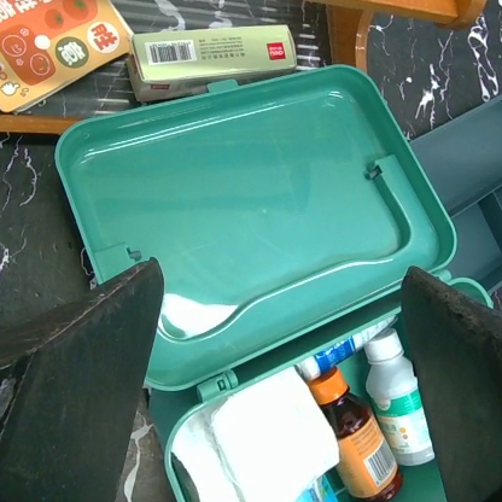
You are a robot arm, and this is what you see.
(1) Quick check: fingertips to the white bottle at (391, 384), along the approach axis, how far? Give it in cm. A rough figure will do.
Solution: 5 centimeters.
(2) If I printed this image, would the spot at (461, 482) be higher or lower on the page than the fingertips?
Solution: The spot at (461, 482) is lower in the image.
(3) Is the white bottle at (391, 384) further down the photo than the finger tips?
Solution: Yep.
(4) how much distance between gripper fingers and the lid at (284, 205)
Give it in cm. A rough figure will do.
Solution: Around 16 centimeters, I'd say.
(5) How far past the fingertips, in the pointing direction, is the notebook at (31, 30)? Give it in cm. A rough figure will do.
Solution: I'd say 22 centimeters.
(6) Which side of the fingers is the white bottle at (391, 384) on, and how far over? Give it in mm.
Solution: 83 millimeters to the right or so.
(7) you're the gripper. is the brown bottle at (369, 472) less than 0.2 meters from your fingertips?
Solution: nope
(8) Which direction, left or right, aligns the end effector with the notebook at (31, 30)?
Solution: Hmm, left.
